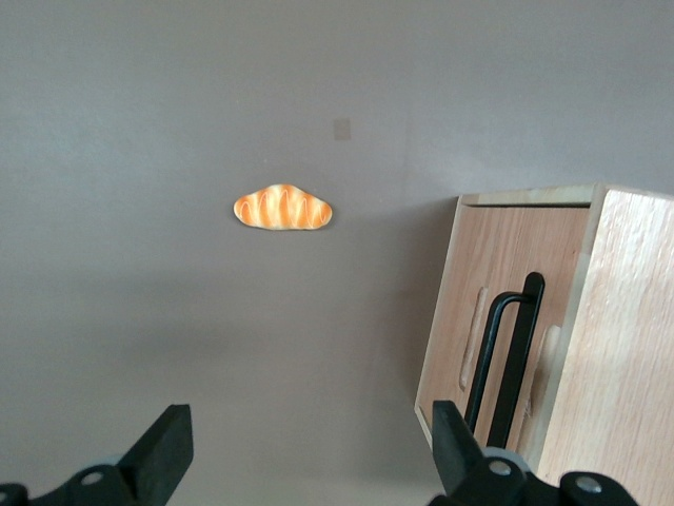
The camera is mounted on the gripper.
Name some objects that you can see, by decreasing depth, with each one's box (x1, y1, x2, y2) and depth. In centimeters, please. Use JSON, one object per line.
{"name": "orange croissant", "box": [234, 184, 332, 230], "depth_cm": 55.6}
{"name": "wooden cabinet", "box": [415, 184, 674, 505], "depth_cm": 29.4}

